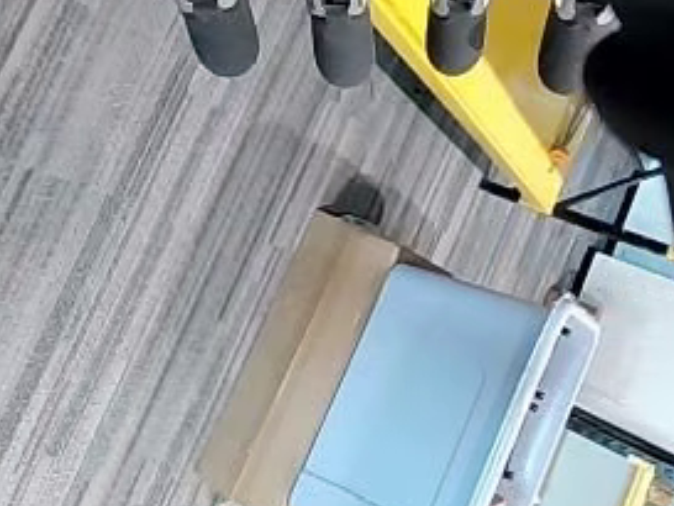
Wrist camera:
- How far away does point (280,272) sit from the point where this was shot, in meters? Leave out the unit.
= 1.099
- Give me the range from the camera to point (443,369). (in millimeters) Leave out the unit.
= 987
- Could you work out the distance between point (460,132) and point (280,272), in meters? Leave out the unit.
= 0.509
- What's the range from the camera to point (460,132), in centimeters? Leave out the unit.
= 141.4
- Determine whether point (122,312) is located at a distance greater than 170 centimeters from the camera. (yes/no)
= no
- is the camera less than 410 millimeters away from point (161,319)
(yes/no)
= no
